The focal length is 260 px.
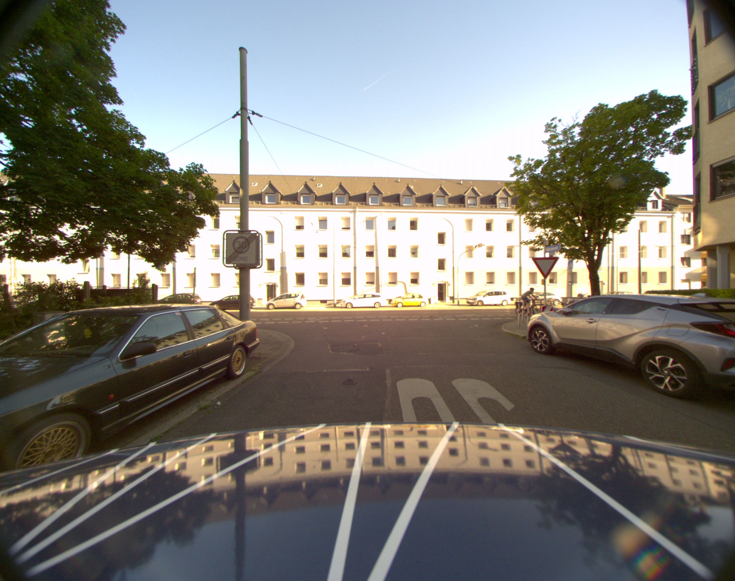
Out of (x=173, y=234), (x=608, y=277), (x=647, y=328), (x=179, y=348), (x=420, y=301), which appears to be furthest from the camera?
(x=608, y=277)

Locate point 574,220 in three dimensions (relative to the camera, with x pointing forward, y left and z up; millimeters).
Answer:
(13927, -11072, 3948)

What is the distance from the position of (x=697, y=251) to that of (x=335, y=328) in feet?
47.1

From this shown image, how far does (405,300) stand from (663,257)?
33.7 meters

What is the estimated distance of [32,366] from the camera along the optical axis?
2579 mm

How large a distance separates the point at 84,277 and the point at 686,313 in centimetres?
4193

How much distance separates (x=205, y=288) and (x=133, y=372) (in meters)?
29.1

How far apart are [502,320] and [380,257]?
16906mm

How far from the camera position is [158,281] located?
2738cm

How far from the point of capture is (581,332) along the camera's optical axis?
5.31m

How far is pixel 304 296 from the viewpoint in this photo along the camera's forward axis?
84.5ft

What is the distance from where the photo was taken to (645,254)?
104 feet

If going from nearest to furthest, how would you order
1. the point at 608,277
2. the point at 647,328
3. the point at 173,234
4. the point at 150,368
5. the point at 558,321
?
the point at 150,368 → the point at 647,328 → the point at 558,321 → the point at 173,234 → the point at 608,277

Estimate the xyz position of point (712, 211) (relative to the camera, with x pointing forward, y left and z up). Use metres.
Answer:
(8.72, -11.62, 2.76)

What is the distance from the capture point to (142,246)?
7797mm

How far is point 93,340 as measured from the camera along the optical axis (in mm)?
2968

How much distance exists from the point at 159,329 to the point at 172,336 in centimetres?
18

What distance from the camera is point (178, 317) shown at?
3907mm

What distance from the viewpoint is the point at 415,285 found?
29248 mm

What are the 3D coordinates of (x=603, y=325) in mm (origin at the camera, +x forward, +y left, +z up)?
(4921, -4470, -610)

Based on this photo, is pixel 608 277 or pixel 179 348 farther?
pixel 608 277

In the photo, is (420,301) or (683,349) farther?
(420,301)

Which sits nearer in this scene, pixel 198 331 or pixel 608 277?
pixel 198 331
